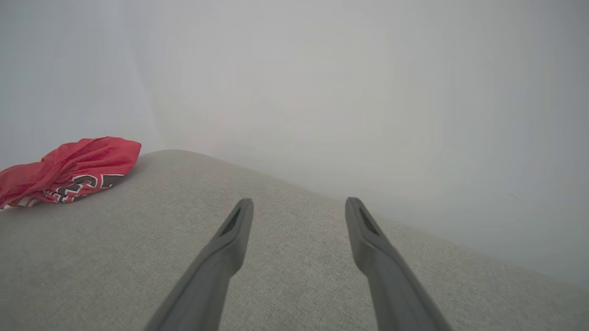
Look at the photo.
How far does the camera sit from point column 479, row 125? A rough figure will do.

0.33 m.

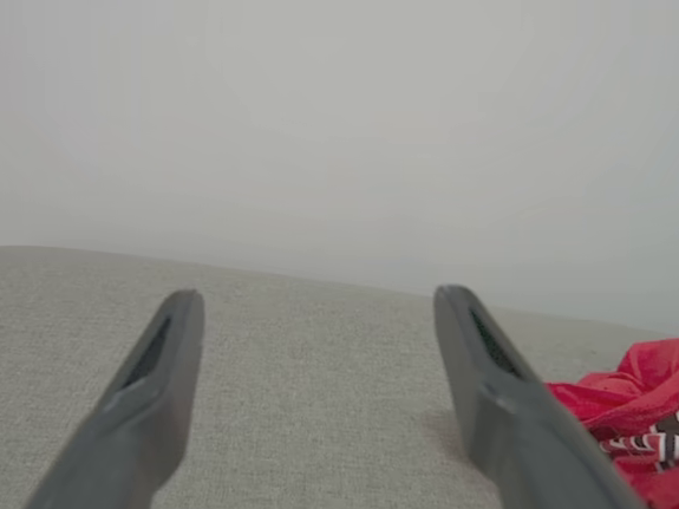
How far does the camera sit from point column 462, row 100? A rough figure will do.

0.60 m.

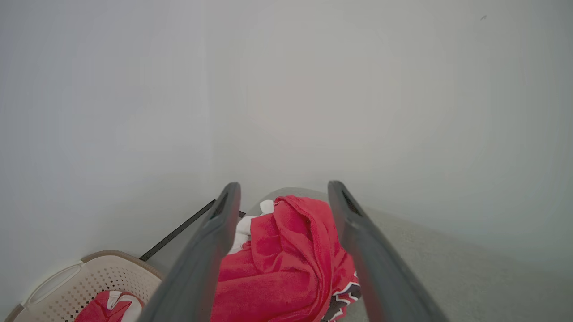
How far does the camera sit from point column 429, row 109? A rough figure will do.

0.40 m.

